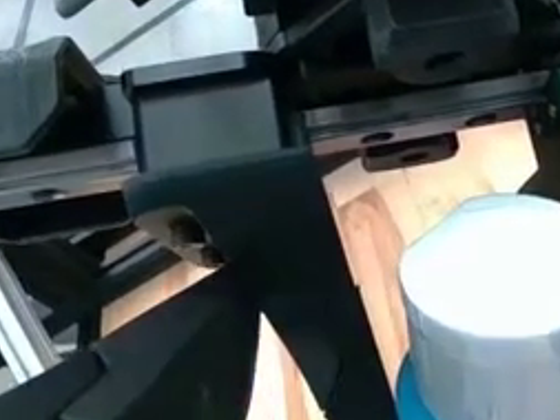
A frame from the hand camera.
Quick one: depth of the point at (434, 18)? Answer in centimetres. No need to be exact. about 10 cm
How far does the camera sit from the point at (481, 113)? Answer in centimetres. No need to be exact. about 13 cm
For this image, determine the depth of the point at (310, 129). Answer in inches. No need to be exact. about 5 in
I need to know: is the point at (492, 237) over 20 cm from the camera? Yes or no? no
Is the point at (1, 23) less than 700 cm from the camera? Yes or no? yes
